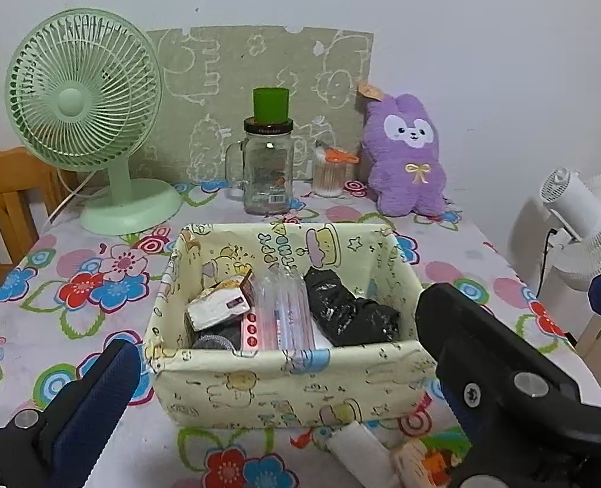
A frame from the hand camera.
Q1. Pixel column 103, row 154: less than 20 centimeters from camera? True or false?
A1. False.

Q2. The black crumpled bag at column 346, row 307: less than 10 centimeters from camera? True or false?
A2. False.

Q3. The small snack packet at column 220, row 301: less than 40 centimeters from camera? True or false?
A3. True.

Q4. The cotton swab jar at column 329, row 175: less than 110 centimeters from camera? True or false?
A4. True.

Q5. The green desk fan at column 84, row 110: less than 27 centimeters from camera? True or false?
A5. False.

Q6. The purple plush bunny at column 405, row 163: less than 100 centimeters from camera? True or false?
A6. True.

